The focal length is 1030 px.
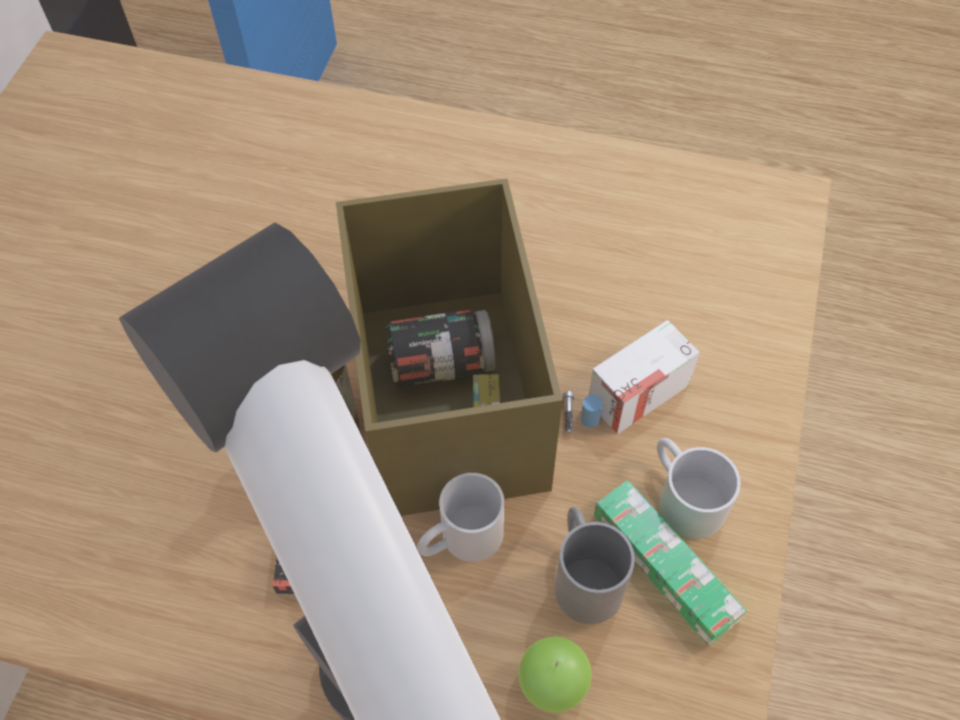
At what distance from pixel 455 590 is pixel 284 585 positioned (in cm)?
19.0

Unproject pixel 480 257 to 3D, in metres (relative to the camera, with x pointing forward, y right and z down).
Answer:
(1.298, 0.001, -0.129)

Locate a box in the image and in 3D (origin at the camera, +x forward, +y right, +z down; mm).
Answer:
(671, 564), at (1134, 211, 226)

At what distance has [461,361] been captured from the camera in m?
1.25

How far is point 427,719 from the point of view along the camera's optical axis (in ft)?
1.78

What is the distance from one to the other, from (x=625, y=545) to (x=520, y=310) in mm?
297

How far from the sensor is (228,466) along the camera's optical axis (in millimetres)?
1244

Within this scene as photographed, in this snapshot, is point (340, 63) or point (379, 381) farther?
point (340, 63)

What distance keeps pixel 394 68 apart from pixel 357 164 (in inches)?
60.46

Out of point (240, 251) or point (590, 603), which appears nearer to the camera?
point (240, 251)

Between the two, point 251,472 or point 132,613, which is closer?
point 251,472

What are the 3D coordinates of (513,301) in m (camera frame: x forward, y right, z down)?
(1.252, 0.041, -0.071)

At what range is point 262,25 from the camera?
96.69 inches

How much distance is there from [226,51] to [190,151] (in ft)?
3.31

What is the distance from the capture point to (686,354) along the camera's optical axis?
122.8 cm

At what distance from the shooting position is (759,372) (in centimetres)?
130.7

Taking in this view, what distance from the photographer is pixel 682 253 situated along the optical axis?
4.617 ft

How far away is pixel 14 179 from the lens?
58.65 inches

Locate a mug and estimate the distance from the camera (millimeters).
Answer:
(468, 512), 1205 millimeters
